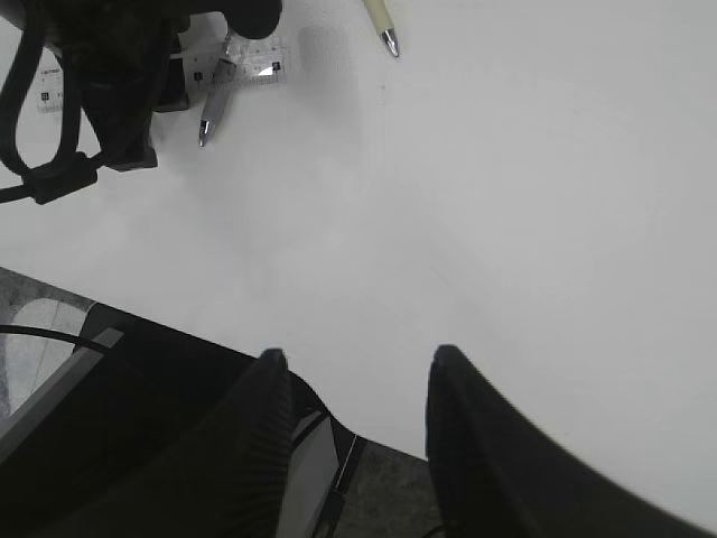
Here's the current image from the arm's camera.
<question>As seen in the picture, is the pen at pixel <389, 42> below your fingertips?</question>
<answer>no</answer>
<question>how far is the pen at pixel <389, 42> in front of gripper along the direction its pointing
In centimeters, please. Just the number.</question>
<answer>26.6</answer>
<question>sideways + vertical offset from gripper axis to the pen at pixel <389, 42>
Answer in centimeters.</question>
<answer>2.7 to the right / 4.8 up</answer>
